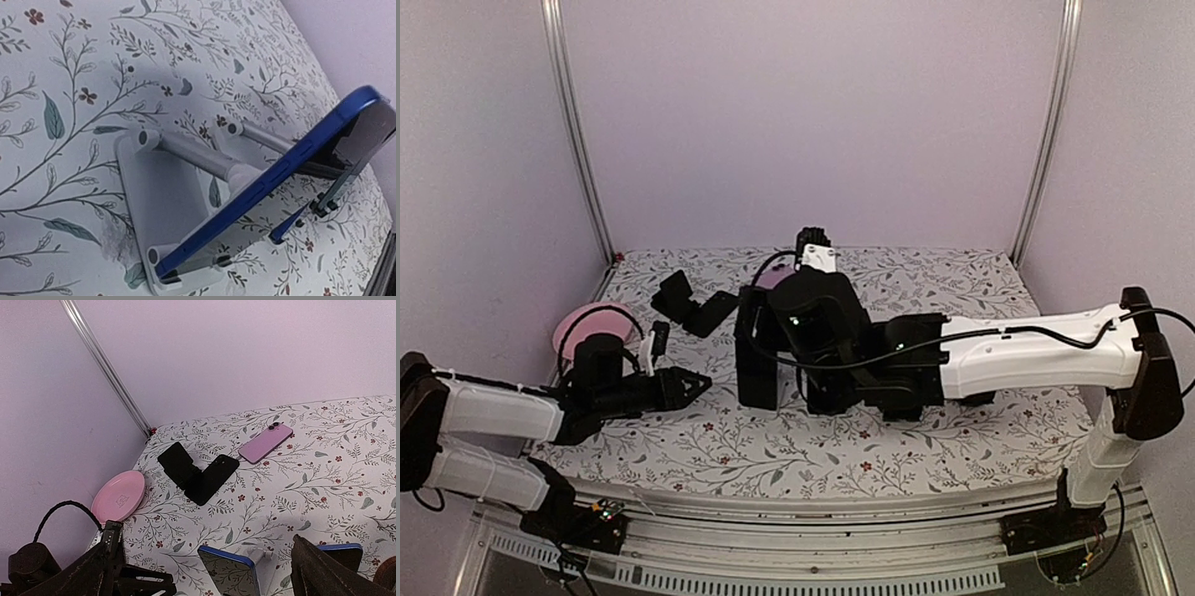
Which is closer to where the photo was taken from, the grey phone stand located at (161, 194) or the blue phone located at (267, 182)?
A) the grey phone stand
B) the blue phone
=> B)
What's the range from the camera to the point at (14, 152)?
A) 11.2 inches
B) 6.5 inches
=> B)
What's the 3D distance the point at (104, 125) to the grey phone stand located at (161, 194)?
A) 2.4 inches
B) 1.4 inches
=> A)
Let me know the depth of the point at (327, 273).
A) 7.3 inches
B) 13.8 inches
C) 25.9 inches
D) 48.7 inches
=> B)
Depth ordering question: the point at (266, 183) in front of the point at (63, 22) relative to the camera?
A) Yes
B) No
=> A)
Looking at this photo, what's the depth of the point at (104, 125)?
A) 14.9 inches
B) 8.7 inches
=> B)
